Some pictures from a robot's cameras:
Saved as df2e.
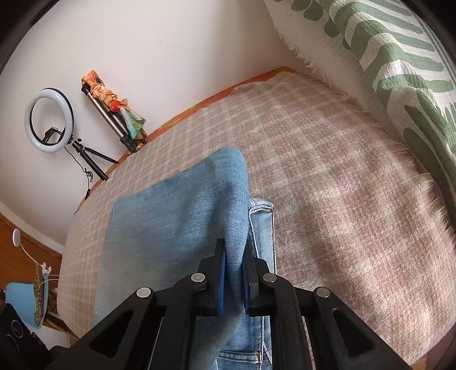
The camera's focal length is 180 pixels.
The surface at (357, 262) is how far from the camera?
0.110 m.

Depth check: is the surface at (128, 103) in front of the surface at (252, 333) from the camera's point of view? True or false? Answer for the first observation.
false

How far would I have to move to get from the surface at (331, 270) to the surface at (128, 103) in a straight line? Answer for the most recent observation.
They're about 0.630 m apart.

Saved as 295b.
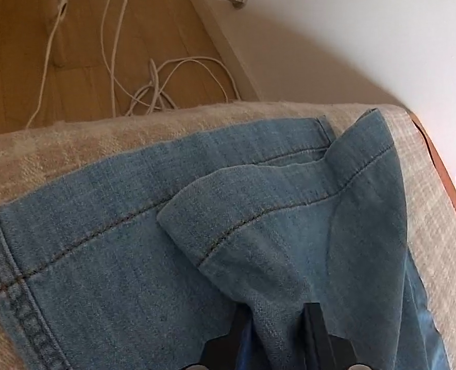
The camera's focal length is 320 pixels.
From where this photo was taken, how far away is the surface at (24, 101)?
It's about 0.470 m away.

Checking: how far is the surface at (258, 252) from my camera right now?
Depth: 0.129 m.

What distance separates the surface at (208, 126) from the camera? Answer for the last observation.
Depth: 0.176 m.

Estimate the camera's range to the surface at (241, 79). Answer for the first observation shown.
It's about 0.437 m away.

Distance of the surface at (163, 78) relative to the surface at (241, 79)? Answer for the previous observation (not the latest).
I'd say 0.229 m.

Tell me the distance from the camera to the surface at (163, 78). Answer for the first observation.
I'd estimate 0.403 m.

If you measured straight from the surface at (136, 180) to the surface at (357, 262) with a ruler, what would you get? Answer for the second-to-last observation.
Roughly 0.435 m in a straight line.

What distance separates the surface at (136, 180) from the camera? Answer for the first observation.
Close to 0.379 m.

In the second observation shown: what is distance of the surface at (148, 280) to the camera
About 0.118 m from the camera.

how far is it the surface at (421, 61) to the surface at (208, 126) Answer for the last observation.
About 0.492 m apart.

